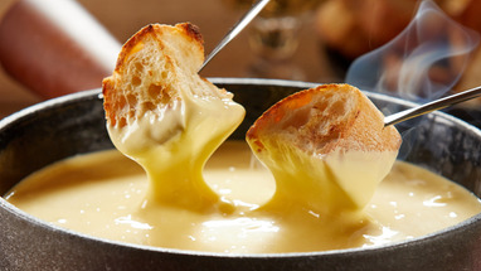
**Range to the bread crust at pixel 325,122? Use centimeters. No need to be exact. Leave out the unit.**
65

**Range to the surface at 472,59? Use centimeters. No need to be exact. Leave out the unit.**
106

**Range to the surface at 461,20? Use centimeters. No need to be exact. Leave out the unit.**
109

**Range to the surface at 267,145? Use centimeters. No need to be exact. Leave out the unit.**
66

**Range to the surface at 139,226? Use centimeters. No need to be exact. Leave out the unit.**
66

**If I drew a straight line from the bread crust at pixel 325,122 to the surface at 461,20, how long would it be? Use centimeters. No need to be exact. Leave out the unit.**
46

